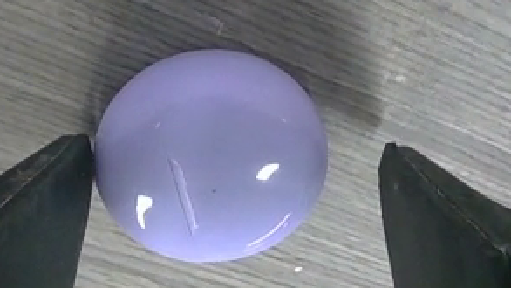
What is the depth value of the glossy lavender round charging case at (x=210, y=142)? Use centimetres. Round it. approx. 13 centimetres
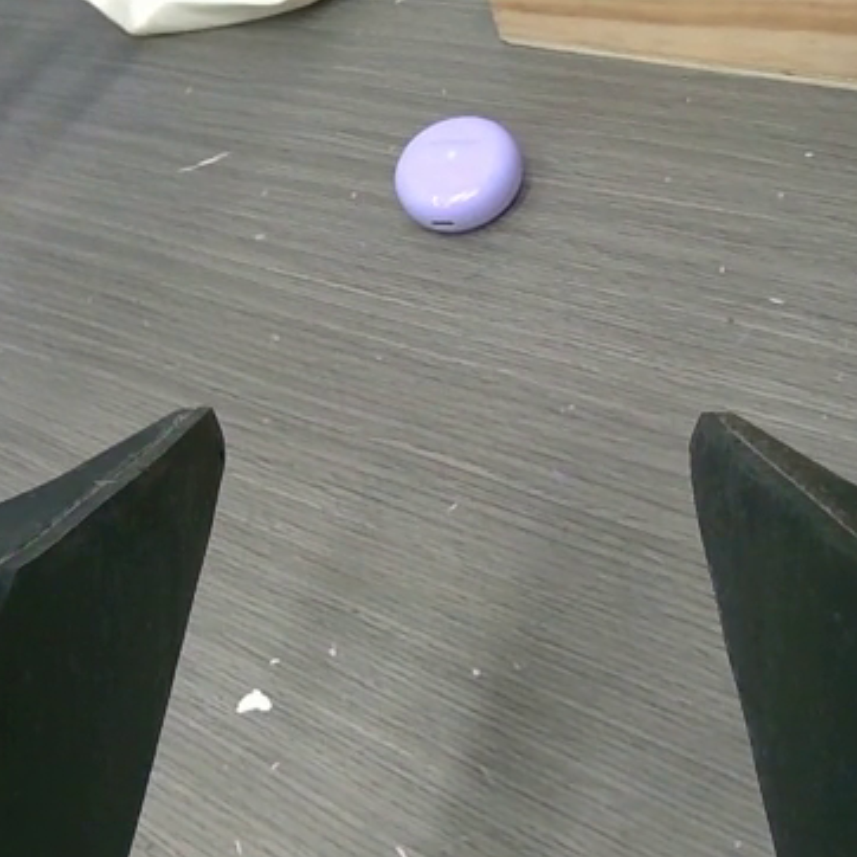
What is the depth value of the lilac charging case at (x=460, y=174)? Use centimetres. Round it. approx. 34 centimetres
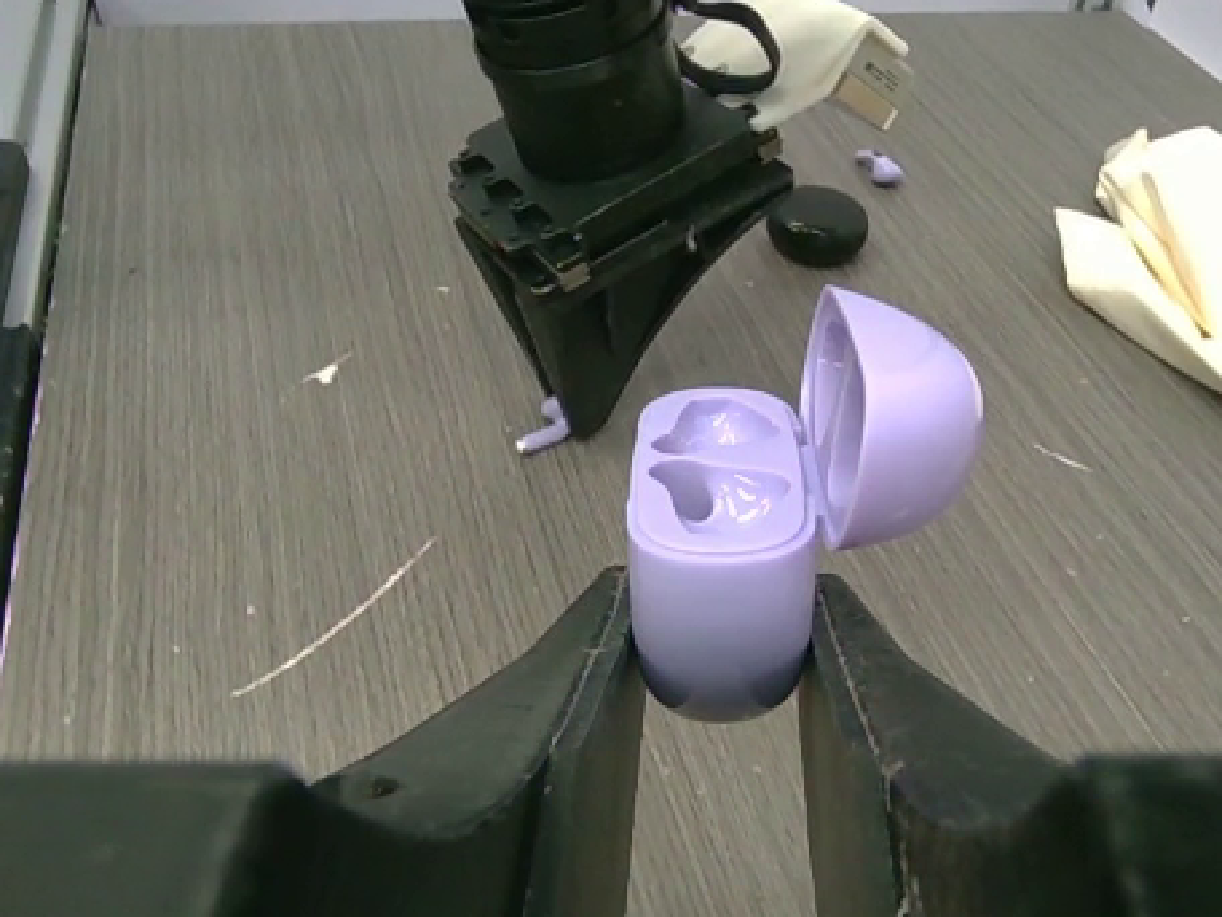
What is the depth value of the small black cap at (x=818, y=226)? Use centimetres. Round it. approx. 49 centimetres
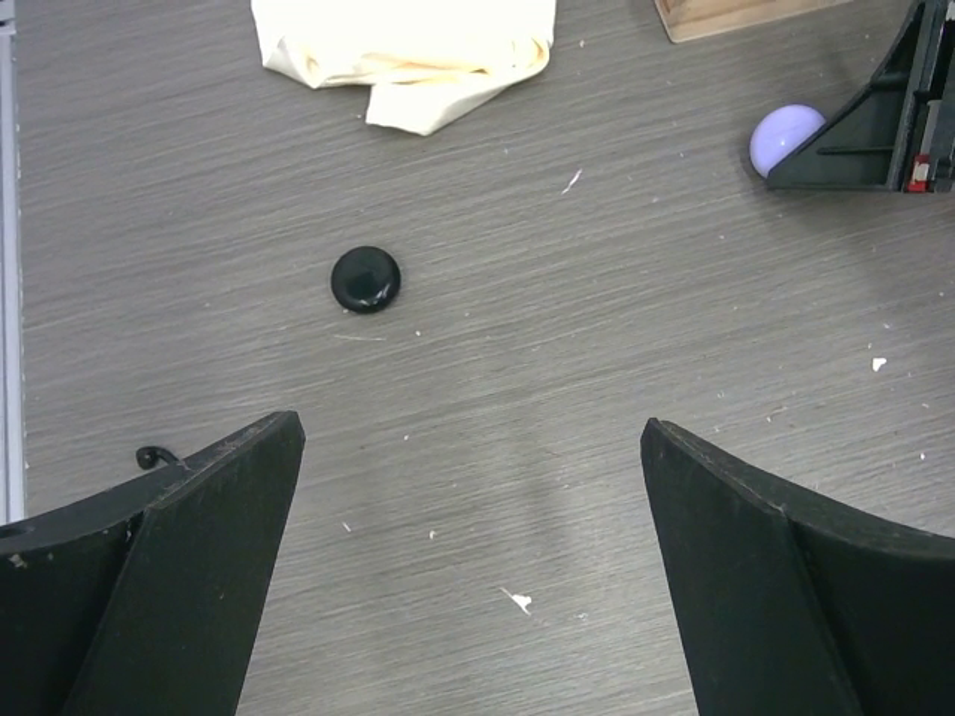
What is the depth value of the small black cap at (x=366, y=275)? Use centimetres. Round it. approx. 40 centimetres
